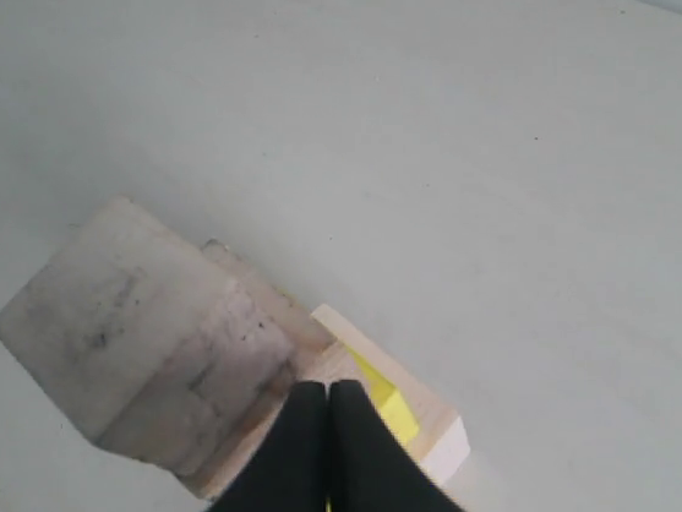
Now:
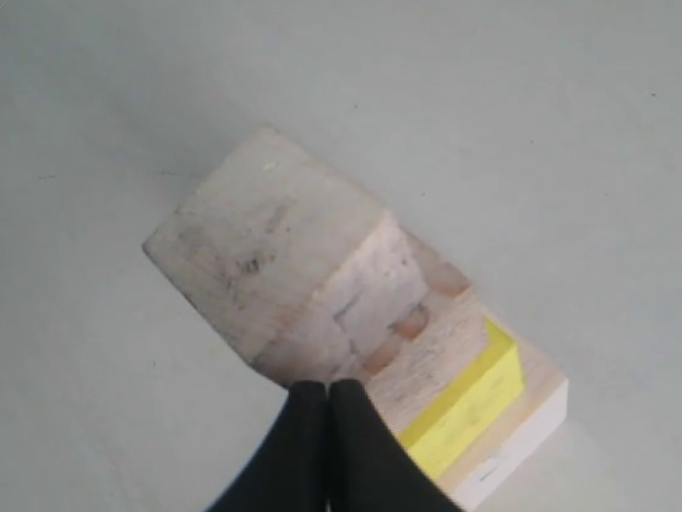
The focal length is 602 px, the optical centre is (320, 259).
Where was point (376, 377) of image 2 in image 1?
[248, 438]
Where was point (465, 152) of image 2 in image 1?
[369, 195]
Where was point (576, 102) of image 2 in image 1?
[467, 145]
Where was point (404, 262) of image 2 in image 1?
[261, 326]
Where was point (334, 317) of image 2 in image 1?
[189, 387]
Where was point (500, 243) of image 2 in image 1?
[404, 281]
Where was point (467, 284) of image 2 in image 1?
[332, 340]
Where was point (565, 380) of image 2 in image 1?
[458, 417]
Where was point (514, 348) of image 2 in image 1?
[397, 393]
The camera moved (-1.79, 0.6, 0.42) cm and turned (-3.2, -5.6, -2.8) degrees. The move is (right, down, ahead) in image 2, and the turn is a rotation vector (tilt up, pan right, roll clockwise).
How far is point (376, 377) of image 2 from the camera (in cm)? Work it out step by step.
In image 1: (248, 438)
Lens distortion: small
Without the rotation = (248, 438) rotated by (3.2, 5.6, 2.8) degrees = (300, 399)
Shift in x = 300 - 376 = -76 px
Pixels from centre = 300 - 320 = -20 px
Depth = (focal length * move right - pixels from centre * move ahead) / shift = (602 * (-1.79) - (-20) * 0.42) / (-76) = (-1077.58 - (-8.4)) / (-76) = -1069.18 / (-76) = 14.1 cm
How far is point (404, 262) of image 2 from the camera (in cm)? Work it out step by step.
In image 1: (261, 326)
Lens distortion: small
Without the rotation = (261, 326) rotated by (3.2, 5.6, 2.8) degrees = (318, 290)
Shift in x = 318 - 404 = -86 px
Pixels from centre = 318 - 320 = -2 px
Depth = (focal length * move right - pixels from centre * move ahead) / shift = (602 * (-1.79) - (-2) * 0.42) / (-86) = (-1077.58 - (-0.84)) / (-86) = -1076.74 / (-86) = 12.5 cm
